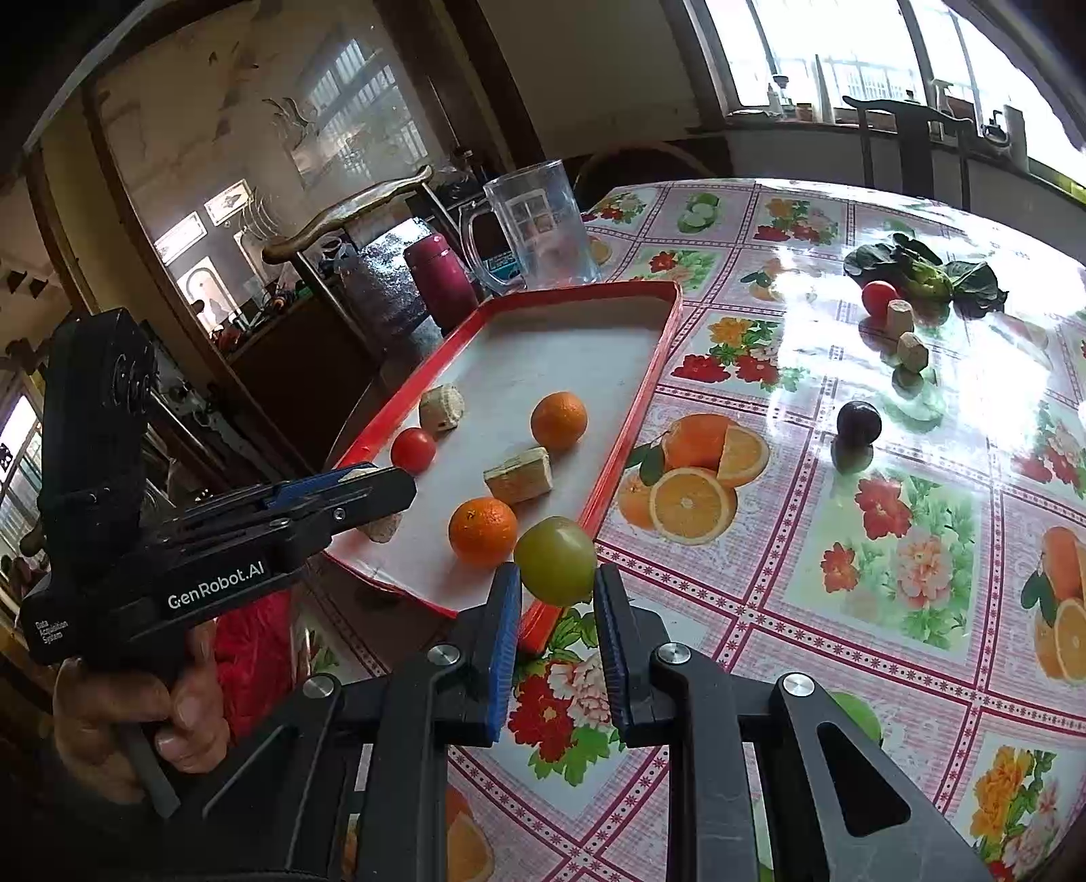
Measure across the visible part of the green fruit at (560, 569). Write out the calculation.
Real span ≈ 2.7 cm
Endpoints: (541, 521), (575, 603)
Span in the image = √((575 - 541)² + (603 - 521)²) = 89 px
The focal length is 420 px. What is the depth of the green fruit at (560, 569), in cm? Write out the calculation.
Depth = focal length × real span / span in the image = 420 × 2.7 / 89 = 12.7 cm
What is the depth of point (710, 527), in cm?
19.1
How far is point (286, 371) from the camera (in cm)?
101.3
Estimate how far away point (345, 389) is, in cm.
115.0
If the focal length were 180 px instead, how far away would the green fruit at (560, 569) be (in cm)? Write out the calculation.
Depth = focal length × real span / span in the image = 180 × 2.7 / 89 = 5.5 cm
